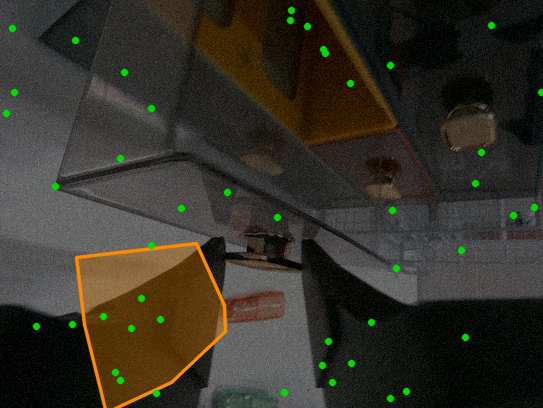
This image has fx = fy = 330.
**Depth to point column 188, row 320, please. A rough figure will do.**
86 mm.

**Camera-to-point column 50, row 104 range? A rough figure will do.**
190 mm.

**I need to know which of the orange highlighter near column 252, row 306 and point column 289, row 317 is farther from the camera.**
Point column 289, row 317.

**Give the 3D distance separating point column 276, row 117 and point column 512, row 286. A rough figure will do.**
809 mm.

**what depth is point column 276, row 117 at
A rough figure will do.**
223 mm.

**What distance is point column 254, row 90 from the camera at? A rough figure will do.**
204 mm.

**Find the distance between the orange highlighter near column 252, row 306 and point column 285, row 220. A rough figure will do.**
202 mm.

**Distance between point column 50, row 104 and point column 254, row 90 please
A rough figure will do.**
119 mm.

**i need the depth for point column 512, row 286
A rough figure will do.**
764 mm.

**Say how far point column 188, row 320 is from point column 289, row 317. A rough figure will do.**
308 mm.

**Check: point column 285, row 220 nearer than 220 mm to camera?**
Yes.

